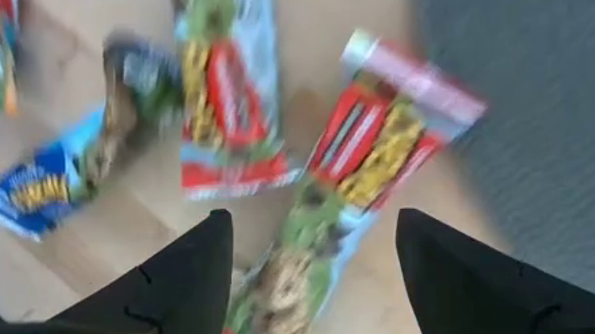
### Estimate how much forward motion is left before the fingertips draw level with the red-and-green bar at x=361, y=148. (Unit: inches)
Around 1.1 inches to go.

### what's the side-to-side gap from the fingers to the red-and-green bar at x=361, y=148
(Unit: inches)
0.5 inches right, approximately.

